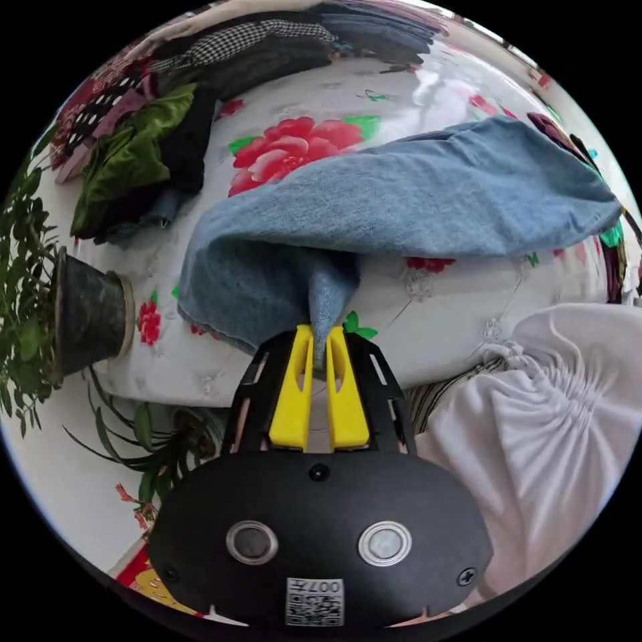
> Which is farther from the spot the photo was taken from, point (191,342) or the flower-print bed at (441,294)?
point (191,342)
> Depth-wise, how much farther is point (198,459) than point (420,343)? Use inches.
12.3 inches
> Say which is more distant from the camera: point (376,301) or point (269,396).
point (376,301)
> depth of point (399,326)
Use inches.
8.0 inches
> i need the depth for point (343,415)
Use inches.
2.7 inches
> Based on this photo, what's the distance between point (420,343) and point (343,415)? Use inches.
6.7 inches
